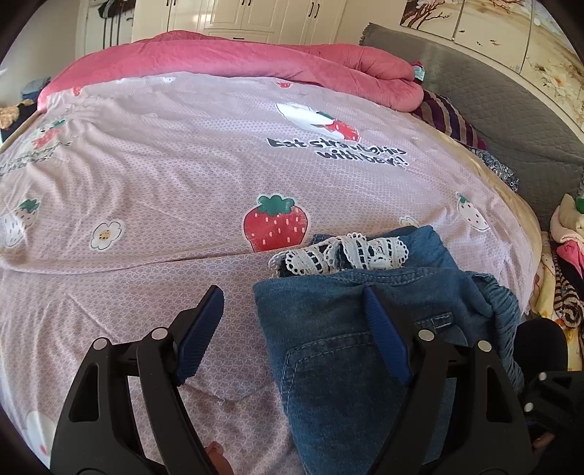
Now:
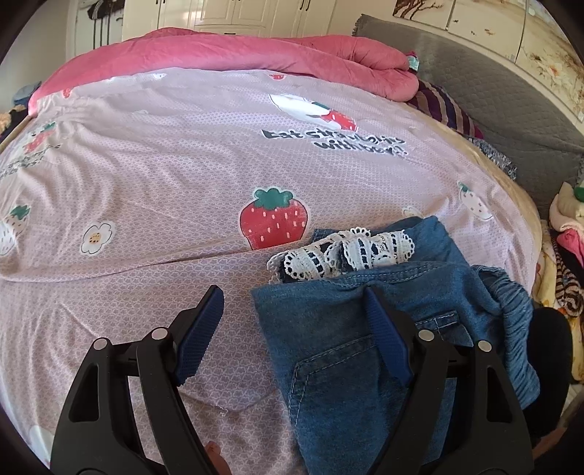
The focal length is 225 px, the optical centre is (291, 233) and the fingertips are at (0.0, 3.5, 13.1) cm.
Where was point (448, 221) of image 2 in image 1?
[445, 231]
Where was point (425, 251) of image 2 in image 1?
[418, 258]
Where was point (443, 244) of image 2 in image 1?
[437, 253]
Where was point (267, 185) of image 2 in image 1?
[271, 191]
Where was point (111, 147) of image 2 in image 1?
[121, 148]
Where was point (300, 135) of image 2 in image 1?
[304, 144]
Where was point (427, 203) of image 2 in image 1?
[425, 213]
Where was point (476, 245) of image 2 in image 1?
[472, 255]
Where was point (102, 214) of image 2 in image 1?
[112, 213]
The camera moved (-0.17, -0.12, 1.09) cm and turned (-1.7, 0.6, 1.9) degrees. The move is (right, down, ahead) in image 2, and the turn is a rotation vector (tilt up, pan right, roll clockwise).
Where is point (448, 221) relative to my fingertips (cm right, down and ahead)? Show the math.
In image 1: (445, 231)
Lens distortion: too large to triangulate
Estimated depth ≈ 22.5 cm
Right of the camera ≈ 19.1 cm
Down from the camera ≈ -1.4 cm
Offset = (right, down, depth) - fingertips = (19.1, -1.4, 22.5) - (0.0, 3.5, 13.1) = (19.1, -4.9, 9.4) cm
Between the fingers? no
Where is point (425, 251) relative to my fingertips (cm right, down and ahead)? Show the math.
In image 1: (418, 258)
Lens distortion: too large to triangulate
Estimated depth ≈ 14.7 cm
Right of the camera ≈ 10.0 cm
Down from the camera ≈ 1.4 cm
Offset = (right, down, depth) - fingertips = (10.0, 1.4, 14.7) - (0.0, 3.5, 13.1) = (10.0, -2.1, 1.6) cm
Between the fingers? no
